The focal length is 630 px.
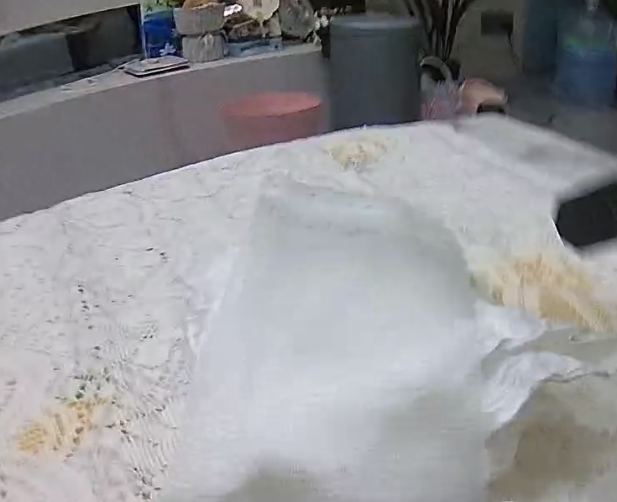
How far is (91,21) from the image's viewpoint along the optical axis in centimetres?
164.2

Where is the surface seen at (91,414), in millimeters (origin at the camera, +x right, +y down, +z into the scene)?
(-78, 55, 209)

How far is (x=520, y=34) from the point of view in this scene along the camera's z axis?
234.9cm

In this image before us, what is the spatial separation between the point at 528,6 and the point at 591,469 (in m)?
2.51

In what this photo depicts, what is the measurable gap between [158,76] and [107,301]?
1.36 metres

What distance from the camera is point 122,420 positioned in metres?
0.20

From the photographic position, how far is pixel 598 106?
2.35 m

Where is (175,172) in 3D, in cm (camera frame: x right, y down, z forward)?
(-9.3, -5.6, 43.4)

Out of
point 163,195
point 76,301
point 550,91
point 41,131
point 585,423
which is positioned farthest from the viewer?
point 550,91

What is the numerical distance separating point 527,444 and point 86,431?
145 millimetres

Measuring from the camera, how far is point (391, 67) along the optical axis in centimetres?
157.2

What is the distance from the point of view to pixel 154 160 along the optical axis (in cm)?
159.6

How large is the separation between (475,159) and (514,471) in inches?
11.82

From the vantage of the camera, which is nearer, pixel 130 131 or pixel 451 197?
pixel 451 197

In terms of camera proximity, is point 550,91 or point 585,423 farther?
point 550,91

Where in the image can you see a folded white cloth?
(348, 361)

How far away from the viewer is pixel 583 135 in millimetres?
1967

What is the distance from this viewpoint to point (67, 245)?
1.127 ft
